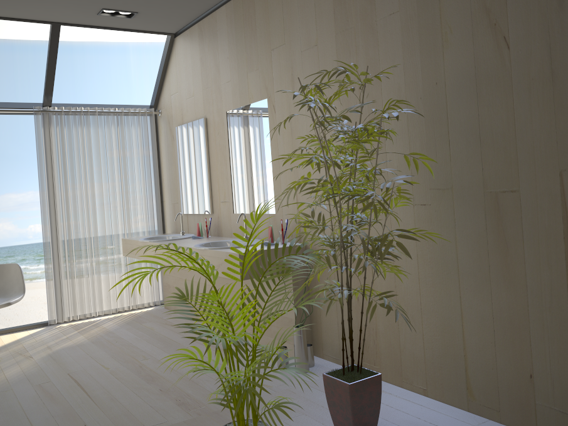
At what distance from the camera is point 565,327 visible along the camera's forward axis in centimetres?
237

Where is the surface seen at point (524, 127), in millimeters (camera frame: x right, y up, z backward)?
(1047, 372, -2424)

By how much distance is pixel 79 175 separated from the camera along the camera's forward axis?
541cm

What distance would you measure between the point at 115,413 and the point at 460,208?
215cm

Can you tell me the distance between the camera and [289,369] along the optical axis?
7.51 feet

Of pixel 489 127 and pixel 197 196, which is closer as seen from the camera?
pixel 489 127

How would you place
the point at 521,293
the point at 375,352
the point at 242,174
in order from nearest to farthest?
the point at 521,293, the point at 375,352, the point at 242,174

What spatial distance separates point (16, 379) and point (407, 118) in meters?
3.09

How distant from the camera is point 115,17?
15.5 feet

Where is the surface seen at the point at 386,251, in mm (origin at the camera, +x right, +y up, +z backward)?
(437, -164, -2381)

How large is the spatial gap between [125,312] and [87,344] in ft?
3.73

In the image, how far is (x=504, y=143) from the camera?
8.24 ft

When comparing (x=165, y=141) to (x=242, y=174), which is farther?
(x=165, y=141)

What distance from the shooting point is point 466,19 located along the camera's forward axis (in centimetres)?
261

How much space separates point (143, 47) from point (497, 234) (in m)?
14.5

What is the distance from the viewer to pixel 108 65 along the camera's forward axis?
15.2 meters

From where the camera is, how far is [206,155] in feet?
16.3

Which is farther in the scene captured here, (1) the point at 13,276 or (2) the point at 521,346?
(1) the point at 13,276

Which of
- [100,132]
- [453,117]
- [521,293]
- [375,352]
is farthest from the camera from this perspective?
[100,132]

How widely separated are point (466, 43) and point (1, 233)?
1427 cm

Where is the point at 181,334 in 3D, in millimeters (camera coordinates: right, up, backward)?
(-865, -1020, -4705)

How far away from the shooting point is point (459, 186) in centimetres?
274

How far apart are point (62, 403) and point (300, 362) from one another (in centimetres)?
175
